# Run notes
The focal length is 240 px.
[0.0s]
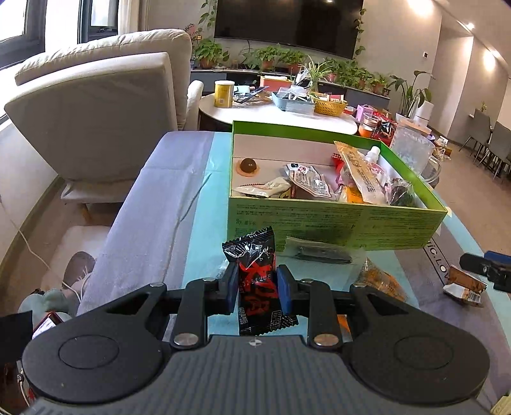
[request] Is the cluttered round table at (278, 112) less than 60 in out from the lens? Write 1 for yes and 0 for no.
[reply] 1
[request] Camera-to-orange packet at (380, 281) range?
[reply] 8.1 in
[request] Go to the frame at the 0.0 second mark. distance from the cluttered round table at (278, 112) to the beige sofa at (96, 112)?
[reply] 29.4 in
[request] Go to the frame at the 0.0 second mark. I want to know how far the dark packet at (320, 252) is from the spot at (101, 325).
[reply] 8.4 in
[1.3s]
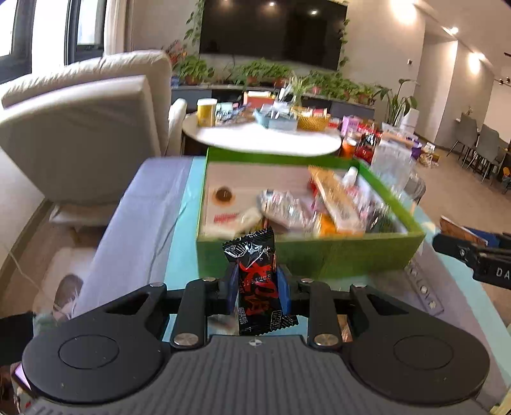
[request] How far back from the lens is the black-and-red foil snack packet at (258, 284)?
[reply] 5.5 in
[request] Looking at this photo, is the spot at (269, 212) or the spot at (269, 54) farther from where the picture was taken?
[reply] the spot at (269, 54)
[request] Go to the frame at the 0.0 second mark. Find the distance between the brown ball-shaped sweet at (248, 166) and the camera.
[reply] 14.5 in
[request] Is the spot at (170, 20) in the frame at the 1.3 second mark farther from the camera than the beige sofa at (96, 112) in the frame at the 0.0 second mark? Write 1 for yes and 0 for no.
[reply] 1
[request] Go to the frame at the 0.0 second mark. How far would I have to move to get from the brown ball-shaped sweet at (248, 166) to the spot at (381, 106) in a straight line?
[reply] 115.4 in
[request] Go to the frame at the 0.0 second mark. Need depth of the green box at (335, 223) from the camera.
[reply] 9.3 in
